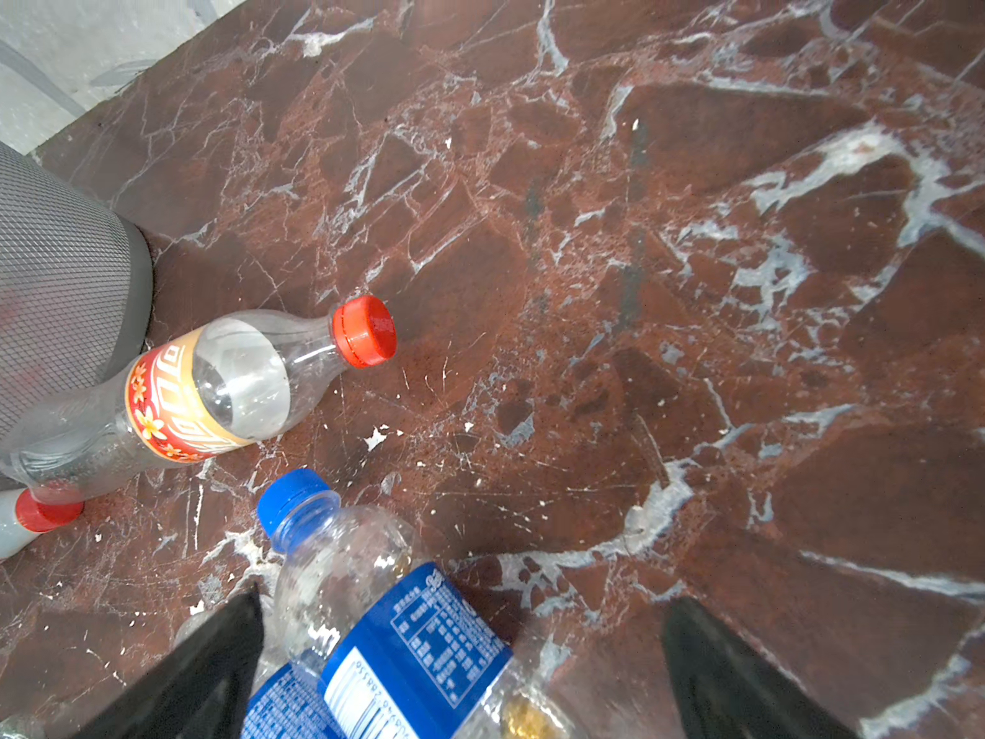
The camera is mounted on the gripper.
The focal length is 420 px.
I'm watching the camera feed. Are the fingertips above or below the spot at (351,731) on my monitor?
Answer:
Above
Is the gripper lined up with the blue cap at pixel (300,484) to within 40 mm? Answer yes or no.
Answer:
No
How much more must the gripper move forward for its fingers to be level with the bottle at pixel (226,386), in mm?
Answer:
105 mm
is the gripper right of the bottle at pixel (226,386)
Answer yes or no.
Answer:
Yes
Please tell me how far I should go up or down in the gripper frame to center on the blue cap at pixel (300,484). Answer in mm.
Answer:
Down by 33 mm
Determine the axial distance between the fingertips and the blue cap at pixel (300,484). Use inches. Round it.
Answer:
3 in
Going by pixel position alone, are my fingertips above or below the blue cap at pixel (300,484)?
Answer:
Below
